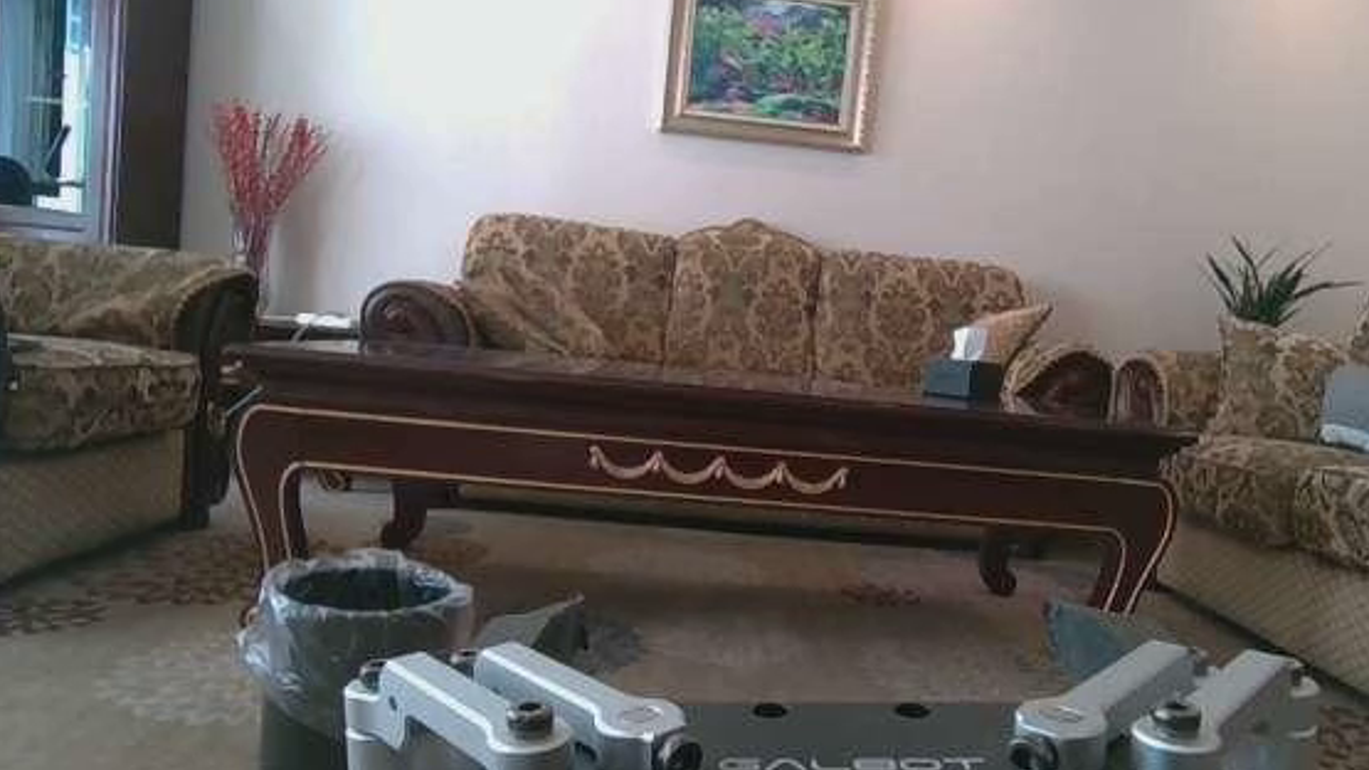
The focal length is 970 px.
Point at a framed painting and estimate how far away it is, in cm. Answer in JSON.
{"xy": [773, 50], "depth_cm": 373.7}
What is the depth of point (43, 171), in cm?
331.0
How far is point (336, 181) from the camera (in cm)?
369.1
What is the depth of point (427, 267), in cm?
369.4
